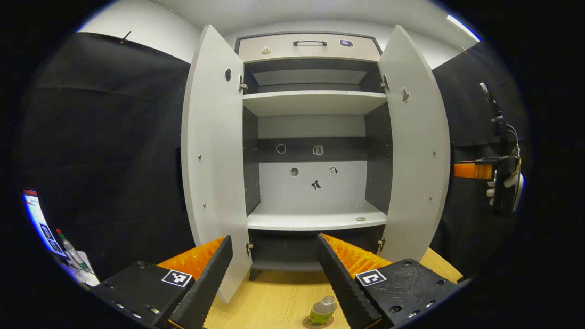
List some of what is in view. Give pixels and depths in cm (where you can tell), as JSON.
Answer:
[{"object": "table", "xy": [270, 310]}, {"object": "handle", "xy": [309, 43], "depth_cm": 43.7}, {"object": "small green bottle", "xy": [322, 310]}, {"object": "open cabinet", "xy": [309, 101], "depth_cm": 52.1}]

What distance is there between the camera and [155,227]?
65.2 centimetres

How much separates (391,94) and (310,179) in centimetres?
48.8

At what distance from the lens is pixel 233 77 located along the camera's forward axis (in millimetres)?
382

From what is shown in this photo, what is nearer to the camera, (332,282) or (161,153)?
(332,282)

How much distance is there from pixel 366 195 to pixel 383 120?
0.378 meters

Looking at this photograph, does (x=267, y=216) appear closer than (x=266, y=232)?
Yes

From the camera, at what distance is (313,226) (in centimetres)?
46.9

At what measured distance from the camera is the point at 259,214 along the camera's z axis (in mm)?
571

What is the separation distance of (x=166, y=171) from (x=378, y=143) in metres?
1.042

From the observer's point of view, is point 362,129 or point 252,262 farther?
point 362,129

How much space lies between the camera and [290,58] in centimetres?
45.4

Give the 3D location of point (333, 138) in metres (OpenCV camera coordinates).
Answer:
(0.172, -0.119, 0.695)

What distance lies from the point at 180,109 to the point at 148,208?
0.689 meters

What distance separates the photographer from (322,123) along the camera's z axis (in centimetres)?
68.8

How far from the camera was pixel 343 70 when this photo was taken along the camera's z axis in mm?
526

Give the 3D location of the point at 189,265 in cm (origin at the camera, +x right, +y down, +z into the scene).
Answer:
(-6.9, 8.1, 8.4)

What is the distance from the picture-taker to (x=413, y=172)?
1.130ft
